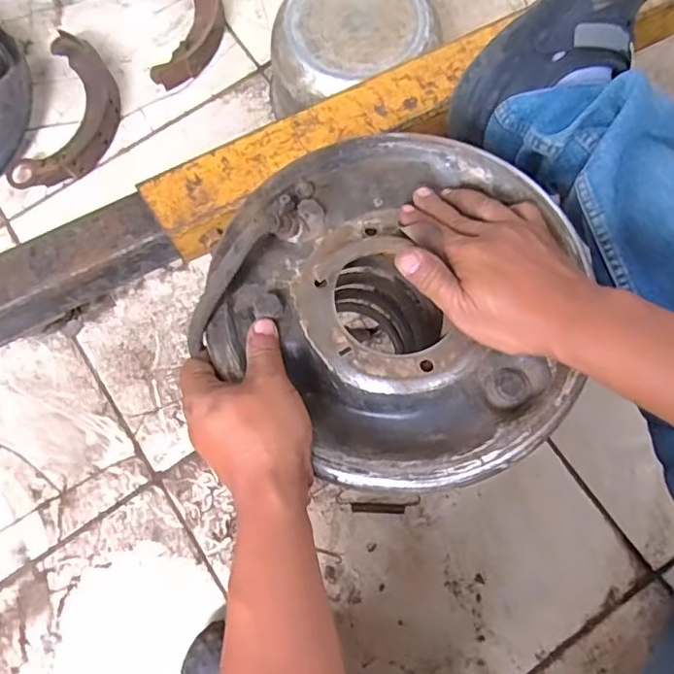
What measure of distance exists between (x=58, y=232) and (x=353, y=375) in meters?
0.366

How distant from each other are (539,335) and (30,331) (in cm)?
53.2

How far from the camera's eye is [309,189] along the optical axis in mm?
439

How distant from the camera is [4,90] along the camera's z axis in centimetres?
74.6

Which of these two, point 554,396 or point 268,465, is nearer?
point 268,465

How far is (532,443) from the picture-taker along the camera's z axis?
14.27 inches

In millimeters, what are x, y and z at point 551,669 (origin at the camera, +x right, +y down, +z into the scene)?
(228, 354, 609)

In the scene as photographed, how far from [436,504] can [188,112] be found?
60.5 cm

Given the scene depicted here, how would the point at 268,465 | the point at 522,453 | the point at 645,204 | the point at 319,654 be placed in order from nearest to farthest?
1. the point at 319,654
2. the point at 268,465
3. the point at 522,453
4. the point at 645,204

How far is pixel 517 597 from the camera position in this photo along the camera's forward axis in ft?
2.058

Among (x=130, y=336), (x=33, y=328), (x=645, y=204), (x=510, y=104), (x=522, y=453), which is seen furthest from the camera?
(x=130, y=336)

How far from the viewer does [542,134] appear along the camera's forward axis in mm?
486

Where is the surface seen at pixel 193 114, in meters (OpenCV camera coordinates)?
(-0.195, -0.303, 0.778)

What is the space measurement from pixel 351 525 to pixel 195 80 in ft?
2.026

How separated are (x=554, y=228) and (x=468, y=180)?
7.6 cm

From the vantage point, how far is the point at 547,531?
64.5 centimetres

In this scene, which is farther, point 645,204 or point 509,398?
point 645,204

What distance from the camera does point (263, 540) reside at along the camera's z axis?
29.9cm

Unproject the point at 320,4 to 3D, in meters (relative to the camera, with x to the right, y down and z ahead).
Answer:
(-0.020, -0.387, 0.666)

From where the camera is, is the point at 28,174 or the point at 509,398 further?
the point at 28,174

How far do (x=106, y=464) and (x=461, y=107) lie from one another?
21.91 inches

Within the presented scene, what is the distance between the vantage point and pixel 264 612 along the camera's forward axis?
0.276 meters

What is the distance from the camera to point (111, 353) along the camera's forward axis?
709 mm
